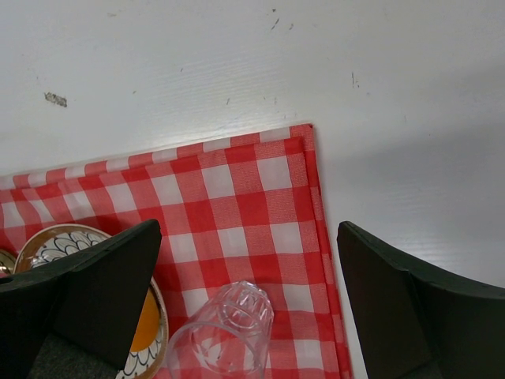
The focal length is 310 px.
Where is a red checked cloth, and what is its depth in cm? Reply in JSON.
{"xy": [235, 204], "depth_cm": 30.5}
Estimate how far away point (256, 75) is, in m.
0.287
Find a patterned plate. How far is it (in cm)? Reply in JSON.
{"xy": [58, 241], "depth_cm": 35.2}
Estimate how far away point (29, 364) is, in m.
0.071
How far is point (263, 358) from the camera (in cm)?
26.3
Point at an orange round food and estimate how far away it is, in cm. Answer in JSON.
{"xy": [147, 325], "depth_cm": 31.7}
